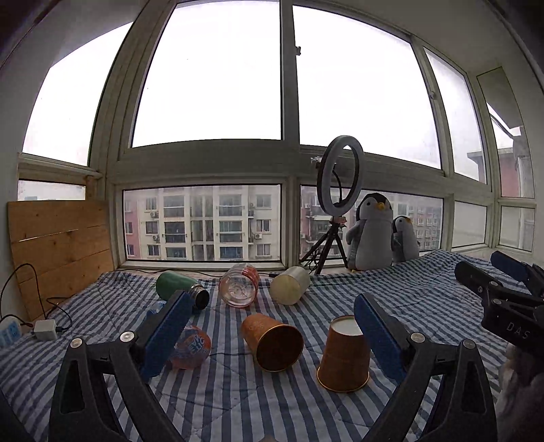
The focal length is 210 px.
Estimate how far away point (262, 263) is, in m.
0.773
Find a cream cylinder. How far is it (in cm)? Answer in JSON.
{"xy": [288, 286], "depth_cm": 45.0}
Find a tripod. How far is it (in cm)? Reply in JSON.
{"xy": [337, 221], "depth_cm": 67.0}
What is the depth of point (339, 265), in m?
0.769
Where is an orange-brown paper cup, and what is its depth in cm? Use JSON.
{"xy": [276, 344], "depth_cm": 27.6}
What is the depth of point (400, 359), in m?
0.058
